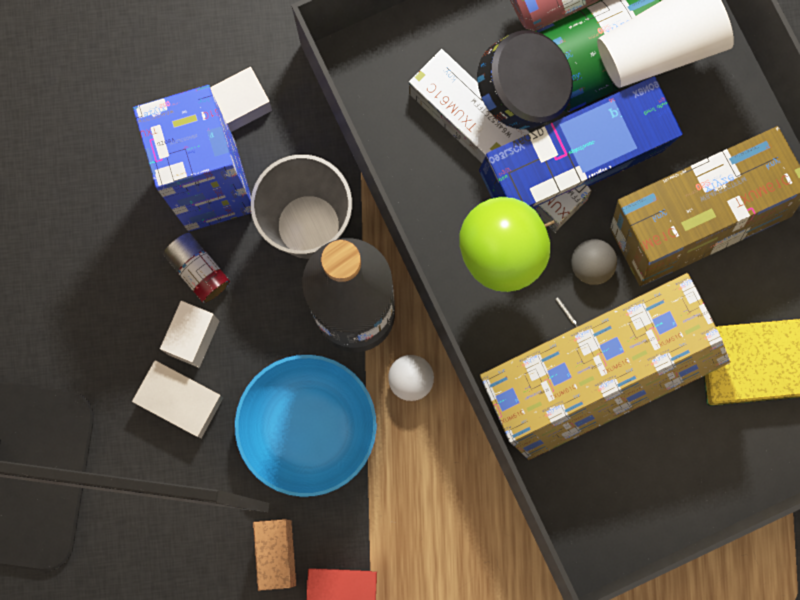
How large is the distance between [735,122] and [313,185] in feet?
1.357

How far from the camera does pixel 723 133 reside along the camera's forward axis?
1.580 m

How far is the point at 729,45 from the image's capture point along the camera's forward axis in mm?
1471

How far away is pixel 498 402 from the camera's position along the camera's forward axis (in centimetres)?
146.3

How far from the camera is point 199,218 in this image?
5.035 feet

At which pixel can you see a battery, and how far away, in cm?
(196,267), 153.7 cm

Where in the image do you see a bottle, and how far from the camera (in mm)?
(350, 294), 1329 mm

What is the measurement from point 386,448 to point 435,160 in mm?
282

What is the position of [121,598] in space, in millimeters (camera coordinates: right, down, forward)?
(-260, 279, 1525)

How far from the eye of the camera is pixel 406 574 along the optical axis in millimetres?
1525

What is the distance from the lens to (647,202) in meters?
1.474

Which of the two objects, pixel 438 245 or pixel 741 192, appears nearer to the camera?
pixel 741 192

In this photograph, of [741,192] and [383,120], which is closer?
[741,192]

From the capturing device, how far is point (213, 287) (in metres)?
1.534

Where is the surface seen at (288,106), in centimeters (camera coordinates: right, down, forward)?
(-10.9, -18.9, 159.3)

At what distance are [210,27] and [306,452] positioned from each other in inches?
16.87

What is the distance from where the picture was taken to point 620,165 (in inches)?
59.22

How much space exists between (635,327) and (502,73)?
254 mm
